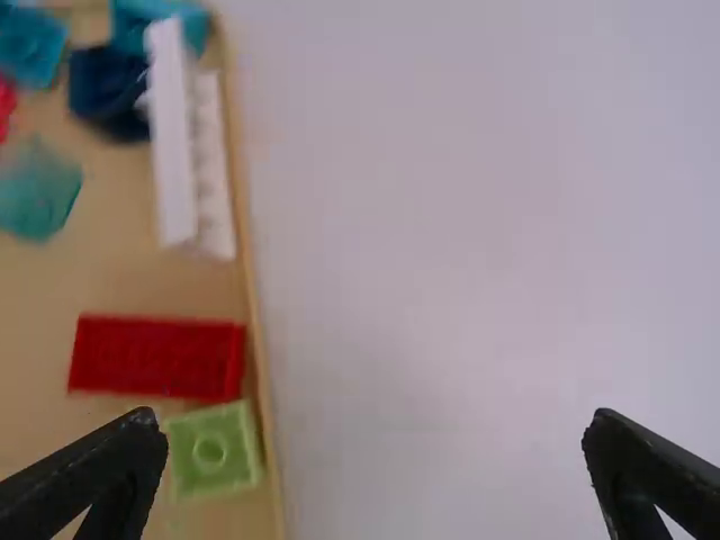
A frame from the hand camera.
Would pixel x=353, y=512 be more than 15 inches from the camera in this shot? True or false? False
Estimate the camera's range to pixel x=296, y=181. 8.4 inches
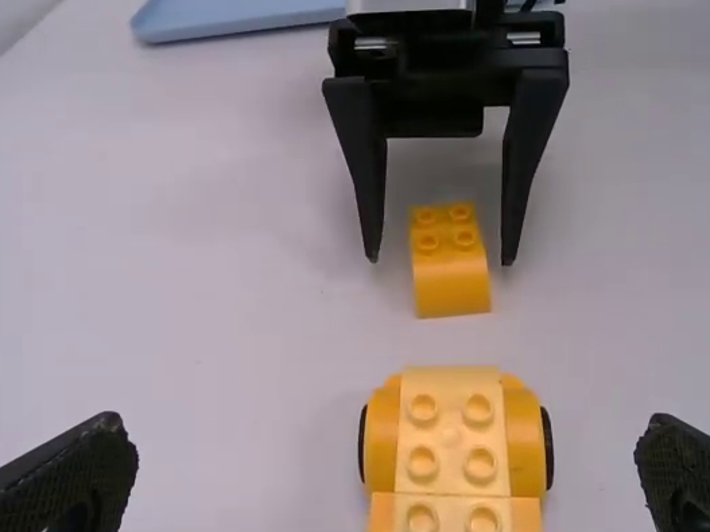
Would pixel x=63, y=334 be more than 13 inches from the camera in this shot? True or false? False
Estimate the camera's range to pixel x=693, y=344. 7.9 inches
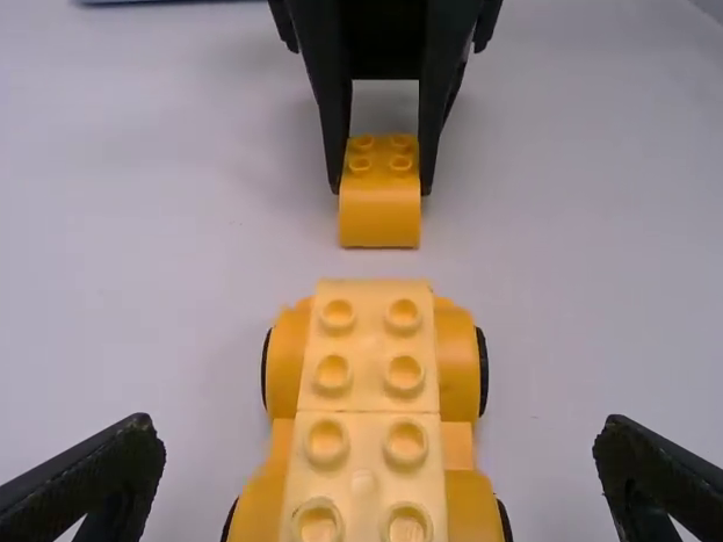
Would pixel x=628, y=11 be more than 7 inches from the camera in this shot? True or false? True
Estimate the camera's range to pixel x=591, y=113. 9.9 inches
